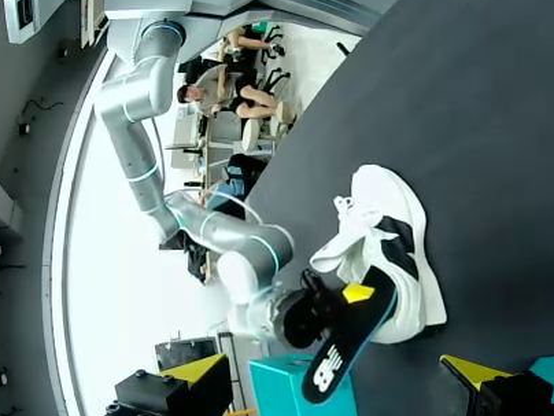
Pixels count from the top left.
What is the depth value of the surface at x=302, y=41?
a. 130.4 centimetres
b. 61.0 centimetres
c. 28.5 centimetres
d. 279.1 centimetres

d

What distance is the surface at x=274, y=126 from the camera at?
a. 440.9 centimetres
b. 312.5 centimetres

b

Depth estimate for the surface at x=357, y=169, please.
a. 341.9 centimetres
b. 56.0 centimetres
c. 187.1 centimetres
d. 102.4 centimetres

b

